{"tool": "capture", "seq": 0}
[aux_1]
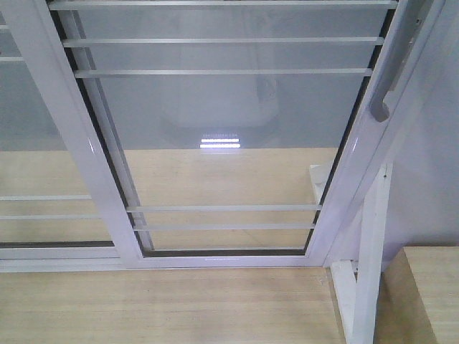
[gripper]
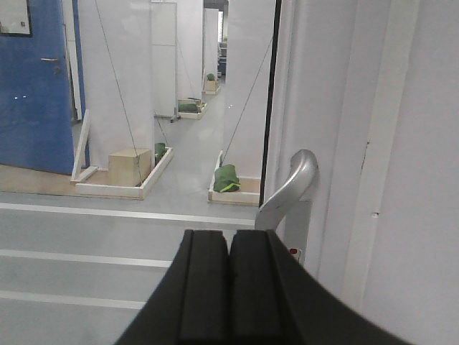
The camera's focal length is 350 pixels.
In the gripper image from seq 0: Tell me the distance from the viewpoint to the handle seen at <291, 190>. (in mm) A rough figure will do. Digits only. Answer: 369
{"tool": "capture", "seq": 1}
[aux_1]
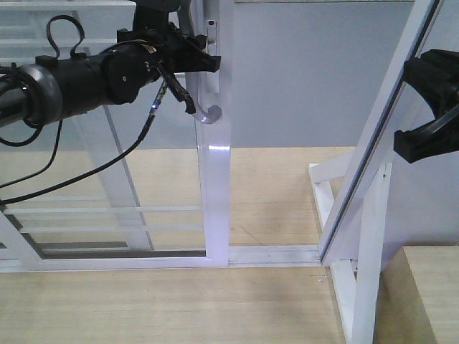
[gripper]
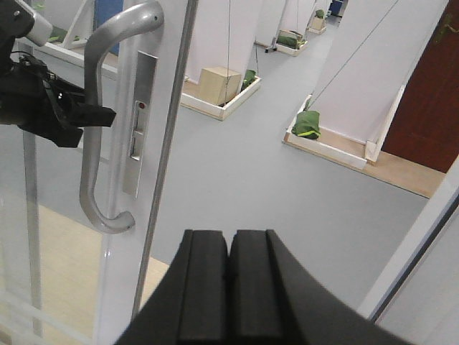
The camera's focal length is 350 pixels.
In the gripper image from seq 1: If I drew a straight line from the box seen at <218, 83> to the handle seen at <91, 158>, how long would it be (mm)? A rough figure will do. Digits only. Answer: 2370
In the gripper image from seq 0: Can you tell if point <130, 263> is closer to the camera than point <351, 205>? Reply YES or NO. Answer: NO
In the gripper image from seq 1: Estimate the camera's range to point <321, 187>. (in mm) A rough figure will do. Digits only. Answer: 2289
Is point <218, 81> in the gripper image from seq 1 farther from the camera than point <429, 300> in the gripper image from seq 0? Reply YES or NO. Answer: YES
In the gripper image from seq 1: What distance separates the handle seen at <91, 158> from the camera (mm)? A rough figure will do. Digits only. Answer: 450
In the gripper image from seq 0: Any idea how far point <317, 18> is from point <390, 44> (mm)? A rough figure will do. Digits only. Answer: 78
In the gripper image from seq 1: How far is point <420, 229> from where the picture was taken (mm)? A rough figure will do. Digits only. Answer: 439
